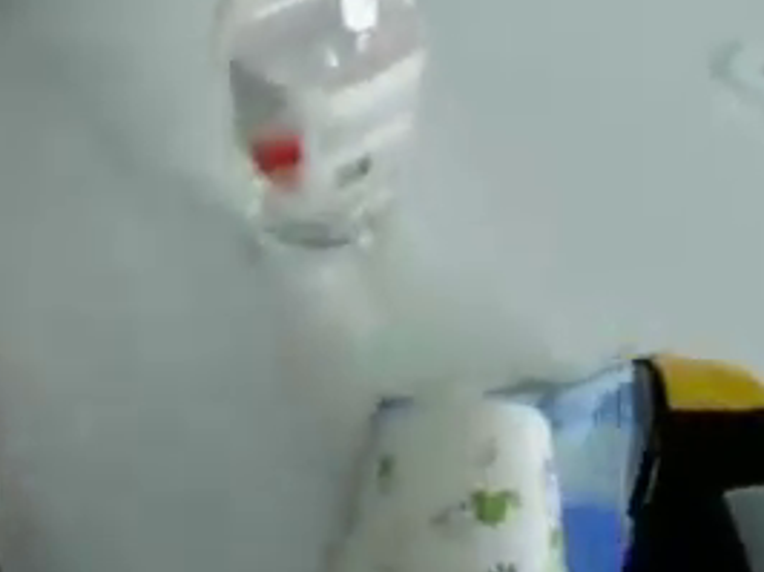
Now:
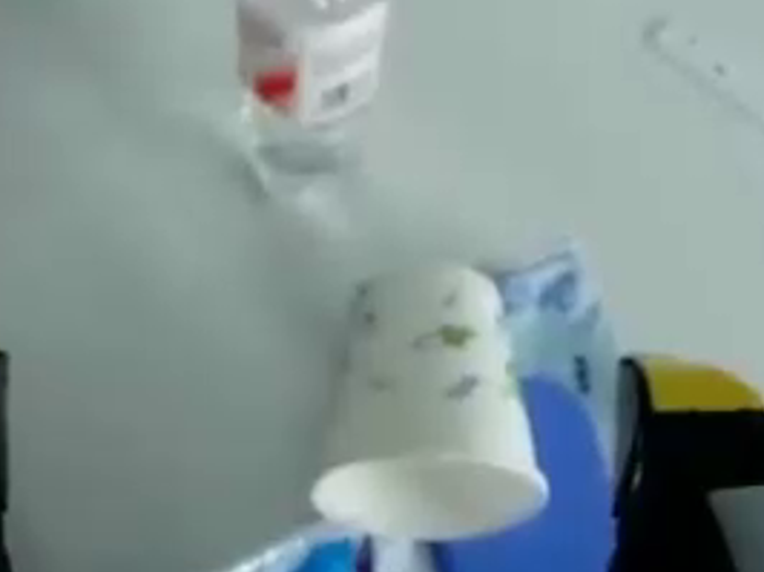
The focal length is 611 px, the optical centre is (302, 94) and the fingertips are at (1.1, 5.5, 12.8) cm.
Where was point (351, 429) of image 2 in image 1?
out of view
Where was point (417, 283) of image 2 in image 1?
[449, 424]
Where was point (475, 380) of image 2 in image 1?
[512, 569]
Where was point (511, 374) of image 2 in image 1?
[556, 537]
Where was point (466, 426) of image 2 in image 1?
out of view
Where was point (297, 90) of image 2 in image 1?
[303, 166]
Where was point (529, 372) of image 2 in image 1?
[577, 498]
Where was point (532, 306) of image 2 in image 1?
[587, 421]
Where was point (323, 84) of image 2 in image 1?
[336, 159]
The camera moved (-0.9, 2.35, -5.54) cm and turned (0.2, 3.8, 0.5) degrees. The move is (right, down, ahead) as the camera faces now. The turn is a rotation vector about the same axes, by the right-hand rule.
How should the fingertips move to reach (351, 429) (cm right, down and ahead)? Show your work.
In image 1: out of view, so can't triangulate
Estimated depth ≈ 15.5 cm
Right of the camera ≈ 1.4 cm
Down from the camera ≈ 9.6 cm
From the fingertips = (right, down, depth) - fingertips = (1.4, 9.6, 15.5) - (1.1, 5.5, 12.8) = (0.3, 4.1, 2.7) cm
Between the fingers? no
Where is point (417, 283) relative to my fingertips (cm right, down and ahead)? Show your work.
In image 1: (449, 424)
Lens distortion: too large to triangulate
Estimated depth ≈ 20.0 cm
Right of the camera ≈ 4.0 cm
Down from the camera ≈ 6.5 cm
From the fingertips = (right, down, depth) - fingertips = (4.0, 6.5, 20.0) - (1.1, 5.5, 12.8) = (2.9, 1.0, 7.2) cm
Between the fingers? no
